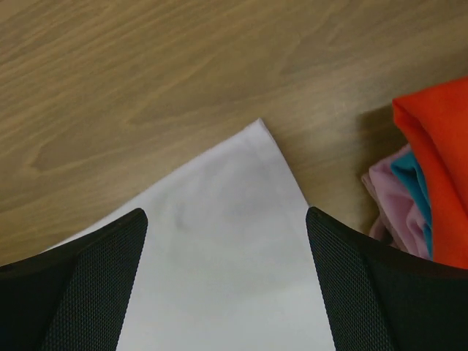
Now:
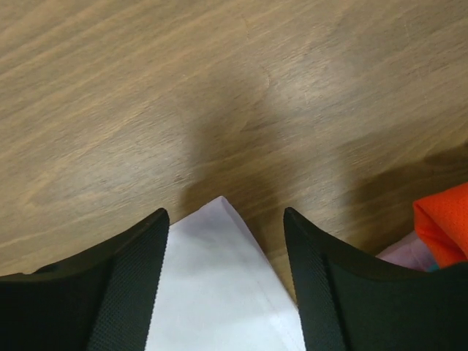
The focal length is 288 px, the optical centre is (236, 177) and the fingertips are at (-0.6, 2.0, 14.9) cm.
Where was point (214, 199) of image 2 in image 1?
[257, 123]
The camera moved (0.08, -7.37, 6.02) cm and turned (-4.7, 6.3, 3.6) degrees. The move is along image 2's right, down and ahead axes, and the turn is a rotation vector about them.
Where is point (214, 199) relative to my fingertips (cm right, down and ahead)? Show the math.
Same point in image 1: (257, 123)
Lens distortion: small
With the camera's turn undone = (257, 123) rotated by (4.7, -6.3, -3.6) degrees = (221, 98)
Disparity in y = 98 − 199 = -101 px
Pixels from centre = 98 − 177 = -79 px
Depth = (focal length × move down − pixels from centre × move ahead) / disparity = (288 × (-7.37) − (-79) × 6.02) / (-101) = (-2122.56 − (-475.58)) / (-101) = -1646.98 / (-101) = 16.3 cm
Right of the camera = (x − centre x) × depth / focal length = (214 − 236) × 16.3 / 288 = -1.2 cm
Down from the camera = (y − centre y) × depth / focal length = (199 − 177) × 16.3 / 288 = 1.2 cm
Offset = (right, down, depth) − fingertips = (-1.2, 1.2, 16.3) − (-0.6, 2.0, 14.9) = (-0.6, -0.8, 1.4) cm
Between the fingers? maybe
